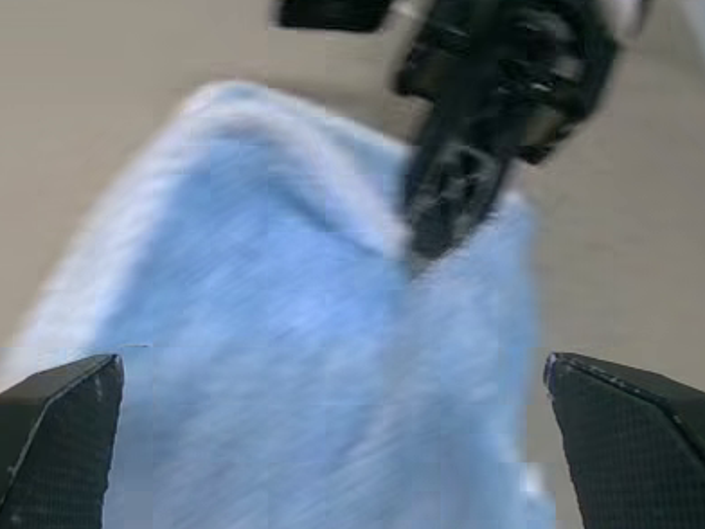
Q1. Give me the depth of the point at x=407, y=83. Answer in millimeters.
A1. ~238 mm

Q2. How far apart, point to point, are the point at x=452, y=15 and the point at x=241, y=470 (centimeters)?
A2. ~14.9 cm

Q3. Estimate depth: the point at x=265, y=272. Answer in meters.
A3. ~0.219 m

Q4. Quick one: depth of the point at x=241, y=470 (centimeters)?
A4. ~17.5 cm

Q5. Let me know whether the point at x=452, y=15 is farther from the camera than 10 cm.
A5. Yes

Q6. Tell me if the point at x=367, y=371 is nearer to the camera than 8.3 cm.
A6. No

